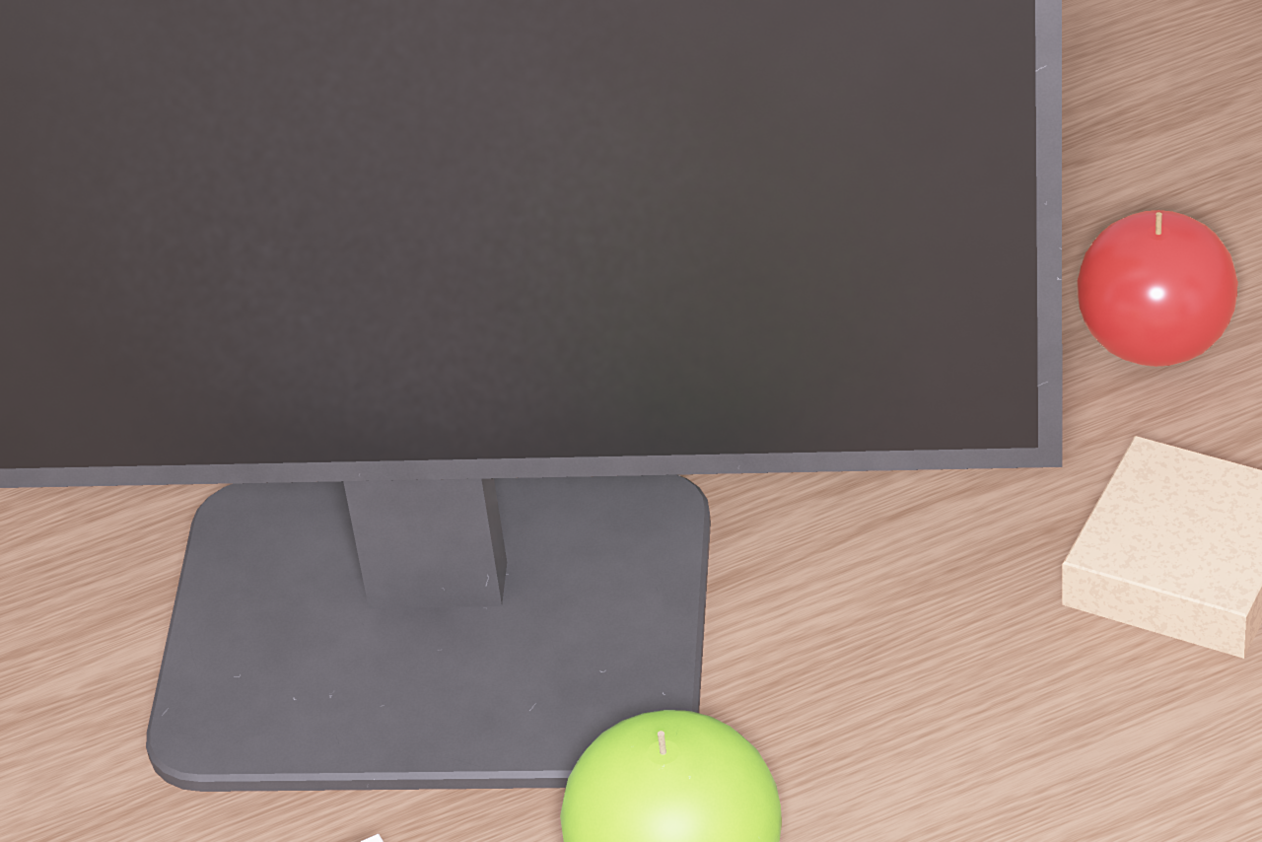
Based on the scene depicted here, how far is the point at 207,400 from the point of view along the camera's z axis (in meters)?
1.325

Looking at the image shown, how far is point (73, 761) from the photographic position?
4.527 feet

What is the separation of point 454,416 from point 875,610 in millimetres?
201

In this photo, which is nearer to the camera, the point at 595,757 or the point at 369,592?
the point at 595,757

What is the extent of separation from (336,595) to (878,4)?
1.259 ft

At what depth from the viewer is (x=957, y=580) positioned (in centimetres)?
141.1

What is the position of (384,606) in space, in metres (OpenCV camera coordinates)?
(-0.101, 0.076, 1.413)

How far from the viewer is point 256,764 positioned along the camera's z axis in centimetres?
135.7

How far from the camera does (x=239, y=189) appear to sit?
4.104ft

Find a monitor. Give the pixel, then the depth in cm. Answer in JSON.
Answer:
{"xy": [503, 323], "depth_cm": 128.8}

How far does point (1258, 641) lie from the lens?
1.372 m

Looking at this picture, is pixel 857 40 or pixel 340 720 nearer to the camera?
pixel 857 40

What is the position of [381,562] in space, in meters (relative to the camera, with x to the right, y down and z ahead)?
(-0.101, 0.057, 1.395)

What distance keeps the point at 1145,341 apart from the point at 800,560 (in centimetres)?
17.7

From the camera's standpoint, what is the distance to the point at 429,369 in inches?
51.43

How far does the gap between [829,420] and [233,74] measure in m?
0.266

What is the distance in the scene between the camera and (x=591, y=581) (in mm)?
1414

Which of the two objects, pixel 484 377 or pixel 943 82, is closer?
pixel 943 82
